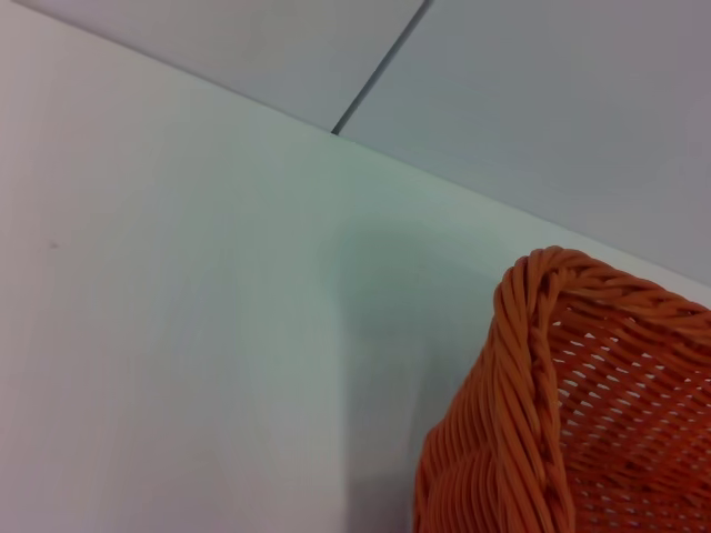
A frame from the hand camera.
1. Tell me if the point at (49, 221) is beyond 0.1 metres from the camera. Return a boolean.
true
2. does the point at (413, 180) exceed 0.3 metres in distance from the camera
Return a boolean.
true
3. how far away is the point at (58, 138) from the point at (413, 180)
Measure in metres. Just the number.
0.220
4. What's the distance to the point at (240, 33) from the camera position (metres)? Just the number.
0.358
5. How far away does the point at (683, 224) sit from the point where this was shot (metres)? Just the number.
0.496
